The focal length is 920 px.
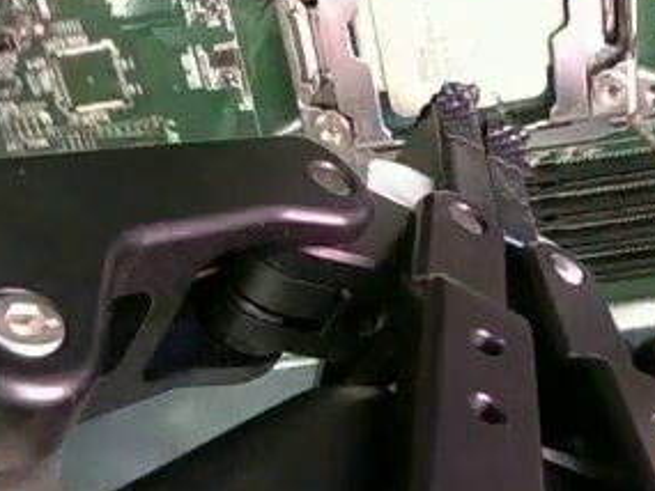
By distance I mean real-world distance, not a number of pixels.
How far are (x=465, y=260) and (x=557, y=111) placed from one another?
123mm

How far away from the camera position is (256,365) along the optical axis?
0.363ft

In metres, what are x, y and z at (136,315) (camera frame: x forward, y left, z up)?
(0.096, 0.019, -0.007)

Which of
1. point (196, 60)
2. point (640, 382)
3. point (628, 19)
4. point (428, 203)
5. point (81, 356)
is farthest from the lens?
point (196, 60)

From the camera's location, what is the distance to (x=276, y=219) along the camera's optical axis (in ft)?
0.33

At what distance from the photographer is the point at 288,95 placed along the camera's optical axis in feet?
0.76

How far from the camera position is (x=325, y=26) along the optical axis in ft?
0.70

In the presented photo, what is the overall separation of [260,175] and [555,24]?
12.8 cm

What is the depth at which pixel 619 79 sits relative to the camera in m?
0.21

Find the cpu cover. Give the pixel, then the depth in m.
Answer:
[329,40], 0.215 m

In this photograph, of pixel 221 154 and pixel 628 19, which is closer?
pixel 221 154

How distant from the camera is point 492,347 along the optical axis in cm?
9.3

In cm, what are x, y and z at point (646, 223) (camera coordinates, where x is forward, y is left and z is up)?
(24.0, -8.6, 0.6)

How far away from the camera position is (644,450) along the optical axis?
0.280 ft

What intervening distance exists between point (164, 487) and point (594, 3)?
6.74 inches

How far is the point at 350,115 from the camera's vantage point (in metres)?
0.22

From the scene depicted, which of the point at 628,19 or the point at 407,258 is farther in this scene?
the point at 628,19

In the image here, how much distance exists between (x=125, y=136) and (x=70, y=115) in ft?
0.05
